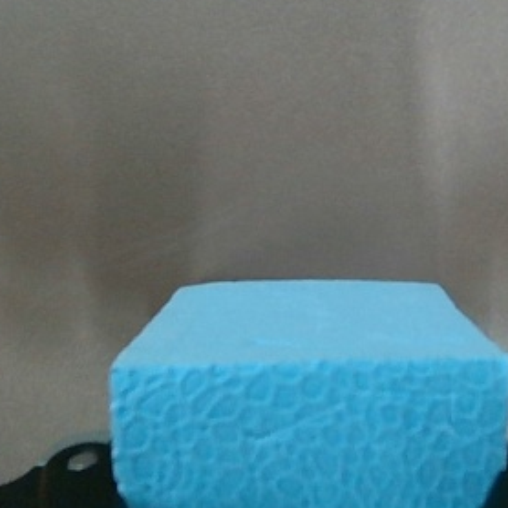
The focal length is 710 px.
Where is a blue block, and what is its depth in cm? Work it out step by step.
Position in the image: (309, 430)
Opposite edges: (112, 433), (505, 433)
Size in pixels = 505 - 112 = 393 px
Physical size ~ 5.7 cm
Depth = focal length * physical size / size in pixels = 710 * 5.7 / 393 = 10.3 cm
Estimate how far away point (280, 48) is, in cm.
15.7
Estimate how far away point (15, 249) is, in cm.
16.2
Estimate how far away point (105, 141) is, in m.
0.16
